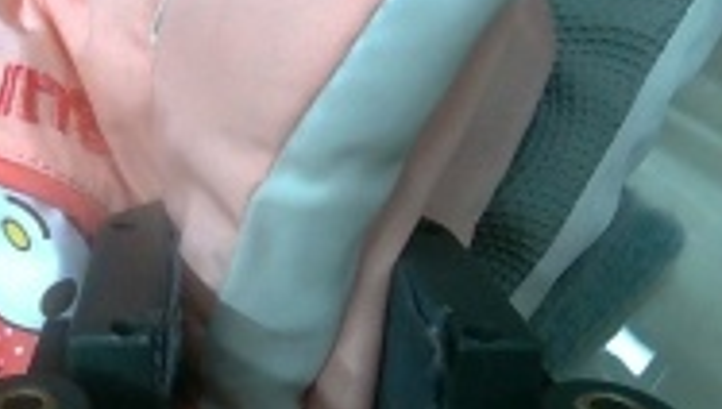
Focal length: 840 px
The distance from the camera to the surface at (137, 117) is 8.8 centimeters.
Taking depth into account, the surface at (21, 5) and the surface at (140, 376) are 4.5 centimeters apart.
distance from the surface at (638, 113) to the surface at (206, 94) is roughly 6.3 centimeters
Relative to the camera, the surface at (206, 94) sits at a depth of 8.1 centimeters.
